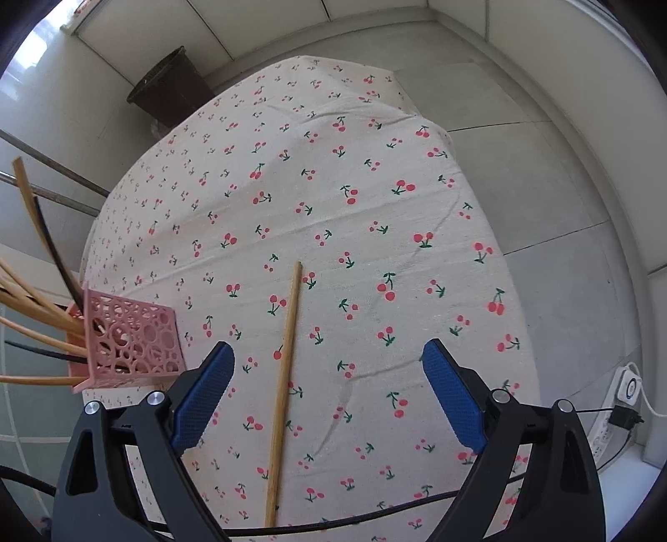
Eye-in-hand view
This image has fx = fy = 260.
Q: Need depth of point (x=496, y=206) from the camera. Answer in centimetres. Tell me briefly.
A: Looking through the camera, point (x=496, y=206) is about 39.5 cm away.
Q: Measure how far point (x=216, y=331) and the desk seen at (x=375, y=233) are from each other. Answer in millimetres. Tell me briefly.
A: The Euclidean distance from point (x=216, y=331) to the desk seen at (x=375, y=233) measures 149 mm.
